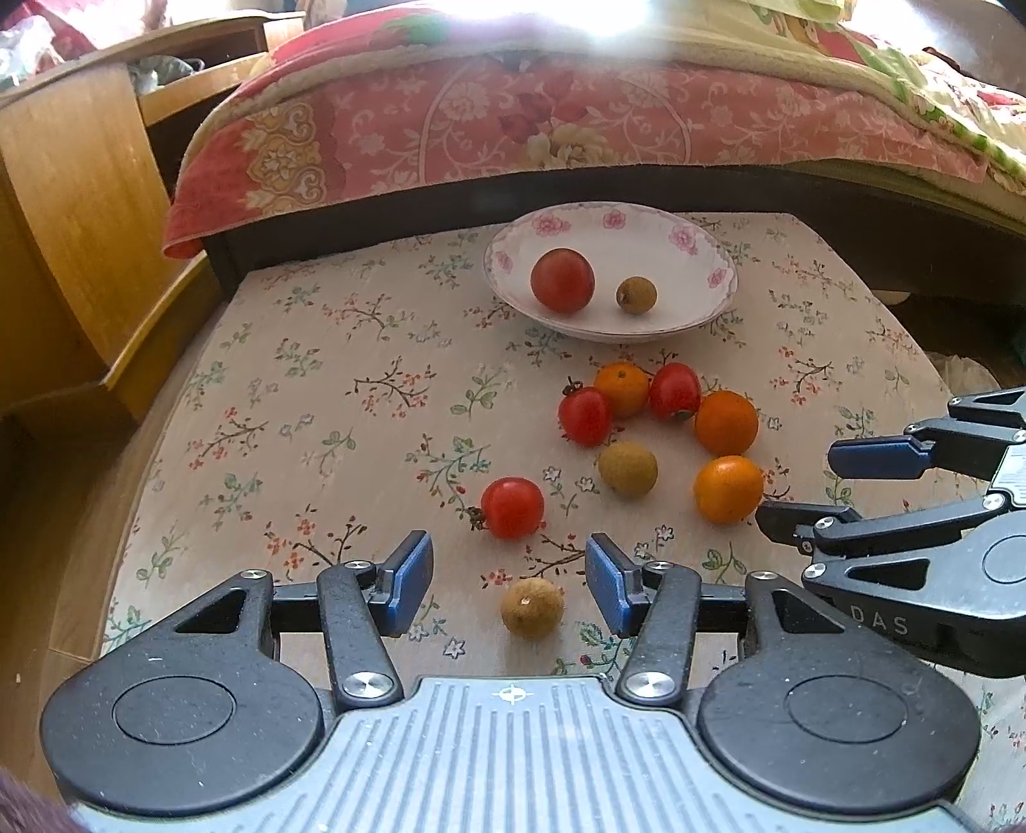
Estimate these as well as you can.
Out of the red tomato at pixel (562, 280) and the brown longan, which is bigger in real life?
red tomato
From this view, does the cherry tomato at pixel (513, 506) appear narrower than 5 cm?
Yes.
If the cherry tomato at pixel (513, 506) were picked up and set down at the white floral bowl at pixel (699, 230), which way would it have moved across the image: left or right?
right
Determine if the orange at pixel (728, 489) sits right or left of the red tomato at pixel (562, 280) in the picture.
right
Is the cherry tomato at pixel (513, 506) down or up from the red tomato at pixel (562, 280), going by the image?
down
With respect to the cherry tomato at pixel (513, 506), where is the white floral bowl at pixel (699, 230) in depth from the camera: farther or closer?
farther
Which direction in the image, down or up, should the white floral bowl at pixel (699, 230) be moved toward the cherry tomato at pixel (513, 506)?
down
